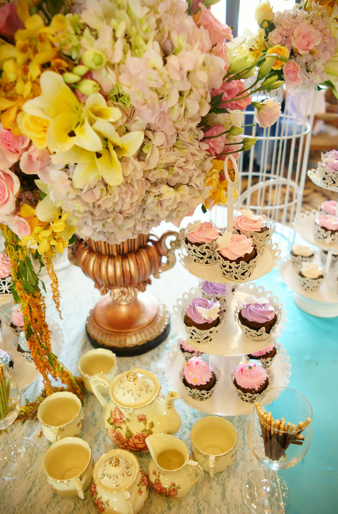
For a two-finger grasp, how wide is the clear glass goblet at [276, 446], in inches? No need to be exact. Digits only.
3
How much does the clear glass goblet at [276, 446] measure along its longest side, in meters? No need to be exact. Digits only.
0.19
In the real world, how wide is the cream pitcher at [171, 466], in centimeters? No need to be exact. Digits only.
10
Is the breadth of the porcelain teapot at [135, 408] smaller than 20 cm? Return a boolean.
True
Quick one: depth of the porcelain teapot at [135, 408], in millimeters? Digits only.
802
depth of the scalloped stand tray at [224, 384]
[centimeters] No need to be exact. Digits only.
96
